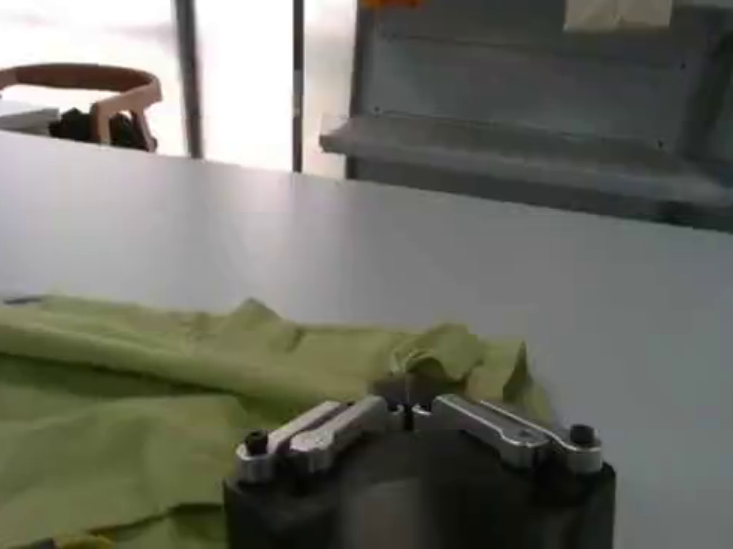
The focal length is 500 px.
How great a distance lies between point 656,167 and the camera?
1.111 m

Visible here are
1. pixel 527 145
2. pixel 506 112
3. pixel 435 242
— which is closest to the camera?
pixel 435 242

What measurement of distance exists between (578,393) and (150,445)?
22.1cm

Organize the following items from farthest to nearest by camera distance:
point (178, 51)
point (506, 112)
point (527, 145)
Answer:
point (178, 51) → point (506, 112) → point (527, 145)

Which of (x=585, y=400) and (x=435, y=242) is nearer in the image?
(x=585, y=400)

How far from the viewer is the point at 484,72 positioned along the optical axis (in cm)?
135.2

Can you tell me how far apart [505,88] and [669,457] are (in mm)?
1298

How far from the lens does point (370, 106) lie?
1.469 meters

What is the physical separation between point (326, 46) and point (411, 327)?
1537mm

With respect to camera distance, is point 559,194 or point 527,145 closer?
point 527,145

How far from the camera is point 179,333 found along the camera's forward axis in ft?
0.991

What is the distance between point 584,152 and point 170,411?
1.184 meters

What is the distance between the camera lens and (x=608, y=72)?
1271mm

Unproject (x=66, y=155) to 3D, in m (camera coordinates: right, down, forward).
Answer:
(-0.371, -0.147, 0.630)

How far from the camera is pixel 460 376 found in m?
0.274

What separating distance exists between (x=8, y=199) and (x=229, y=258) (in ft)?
0.832

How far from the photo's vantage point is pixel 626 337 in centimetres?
32.7

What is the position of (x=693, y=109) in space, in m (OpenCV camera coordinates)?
(0.855, -0.431, 1.247)

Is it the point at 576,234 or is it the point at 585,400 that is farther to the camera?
the point at 576,234

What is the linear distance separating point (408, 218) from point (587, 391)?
0.276 m

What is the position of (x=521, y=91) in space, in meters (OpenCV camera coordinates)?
(0.429, -0.503, 1.347)

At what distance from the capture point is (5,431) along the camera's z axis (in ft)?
0.738

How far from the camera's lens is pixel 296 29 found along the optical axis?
38.99 inches
